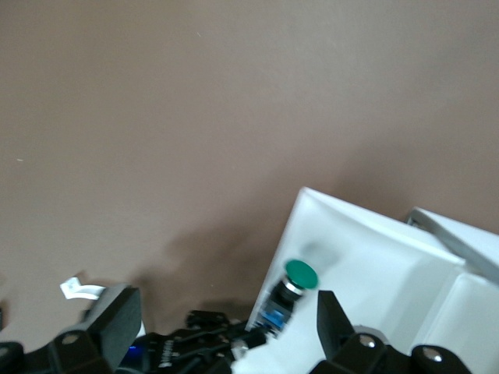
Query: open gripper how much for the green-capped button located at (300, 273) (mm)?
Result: About 38 mm.
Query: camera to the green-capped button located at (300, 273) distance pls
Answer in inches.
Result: The depth is 12.8 in.
